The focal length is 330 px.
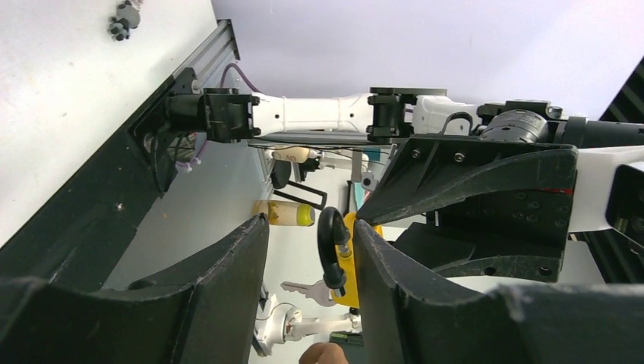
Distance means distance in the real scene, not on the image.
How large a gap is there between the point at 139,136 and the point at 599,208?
1.680 feet

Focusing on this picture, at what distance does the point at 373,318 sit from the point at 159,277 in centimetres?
5.5

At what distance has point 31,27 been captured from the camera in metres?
0.317

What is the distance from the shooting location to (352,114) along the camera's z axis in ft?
1.734

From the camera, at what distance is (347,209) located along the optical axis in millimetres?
2901

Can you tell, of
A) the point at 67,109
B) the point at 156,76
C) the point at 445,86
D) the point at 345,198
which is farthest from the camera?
the point at 345,198

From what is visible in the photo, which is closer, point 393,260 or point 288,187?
point 393,260

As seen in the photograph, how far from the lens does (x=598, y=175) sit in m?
0.185

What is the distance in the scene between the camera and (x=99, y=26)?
39.5cm

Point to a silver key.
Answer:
[302,288]

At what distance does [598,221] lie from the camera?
0.647 feet

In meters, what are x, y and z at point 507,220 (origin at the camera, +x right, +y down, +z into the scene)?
(0.125, 0.023, 0.217)

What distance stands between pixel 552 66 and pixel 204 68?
76.3 centimetres

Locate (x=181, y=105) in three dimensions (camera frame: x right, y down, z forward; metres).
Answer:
(-0.215, -0.125, 0.509)

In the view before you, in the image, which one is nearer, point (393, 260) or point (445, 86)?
point (393, 260)

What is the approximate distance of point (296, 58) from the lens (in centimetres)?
77.8

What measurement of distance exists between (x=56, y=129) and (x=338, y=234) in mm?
364

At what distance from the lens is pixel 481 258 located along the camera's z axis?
210mm
